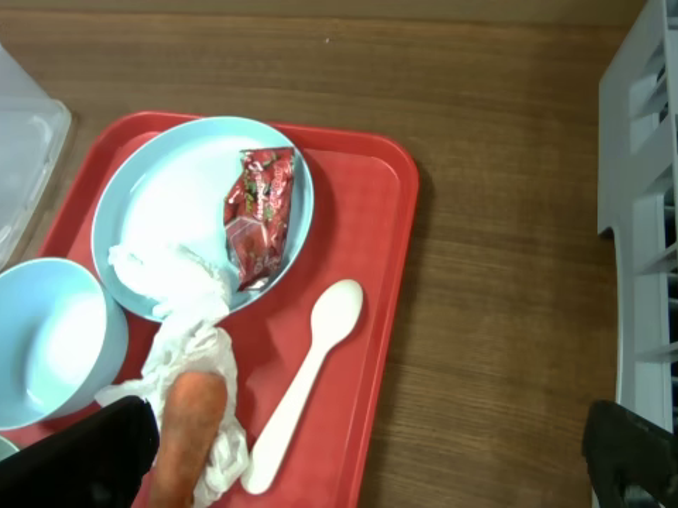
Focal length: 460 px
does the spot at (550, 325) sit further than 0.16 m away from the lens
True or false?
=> true
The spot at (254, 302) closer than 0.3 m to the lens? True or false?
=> false
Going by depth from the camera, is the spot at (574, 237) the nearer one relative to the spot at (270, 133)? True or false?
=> true
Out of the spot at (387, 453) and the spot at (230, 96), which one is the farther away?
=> the spot at (230, 96)
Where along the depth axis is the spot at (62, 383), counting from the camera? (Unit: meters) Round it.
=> 0.36 m
